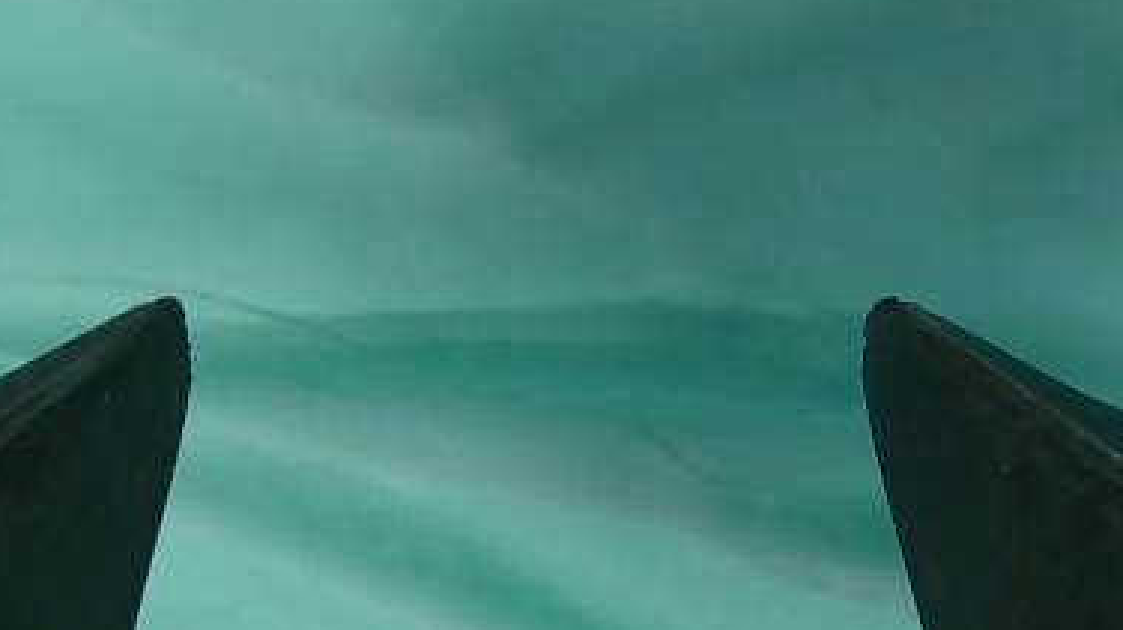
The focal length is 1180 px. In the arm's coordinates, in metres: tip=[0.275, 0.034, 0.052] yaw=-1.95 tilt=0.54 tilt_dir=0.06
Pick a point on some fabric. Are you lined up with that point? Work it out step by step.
Fabric: pixel (527, 117)
Going straight down, the gripper lands at: (591, 204)
Gap right in the picture ~ -0.010 m
Gap up in the picture ~ 0.013 m
Picture right, in the arm's axes = (cos(yaw), sin(yaw)) = (cos(-1.95), sin(-1.95)) = (-0.370, -0.929)
Picture up, in the arm's axes = (-sin(yaw), cos(yaw)) = (0.929, -0.370)
Move = gap right * picture right + gap up * picture up = -0.010 * (-0.370, -0.929) + 0.013 * (0.929, -0.370) = (0.016, 0.004) m
Target = tip + move = (0.275, 0.034) + (0.016, 0.004) = (0.291, 0.038) m
Length of the move = sqrt(0.016**2 + 0.004**2) = 0.016 m
Lined up (within 0.02 m)? 0.016 < 0.02, so yes
